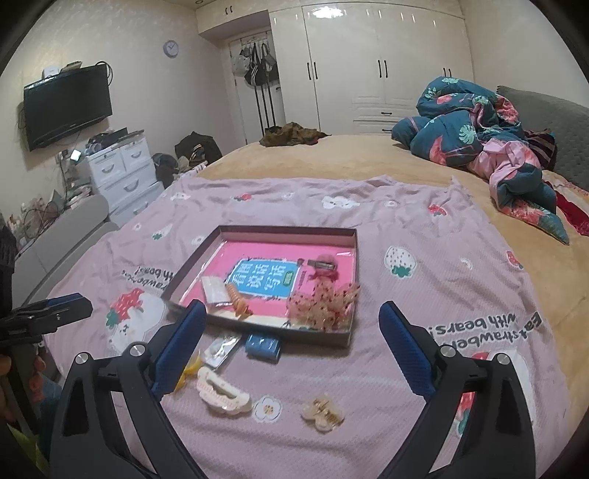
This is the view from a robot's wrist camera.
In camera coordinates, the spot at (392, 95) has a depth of 1.975 metres.
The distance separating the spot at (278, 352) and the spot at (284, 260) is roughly 0.192 metres.
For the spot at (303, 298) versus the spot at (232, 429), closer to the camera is the spot at (232, 429).
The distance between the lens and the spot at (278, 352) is 0.269 metres.
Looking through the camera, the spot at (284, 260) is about 0.427 metres away.
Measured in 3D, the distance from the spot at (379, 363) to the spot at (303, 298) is 0.141 metres.
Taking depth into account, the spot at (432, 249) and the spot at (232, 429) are 0.433 metres apart.
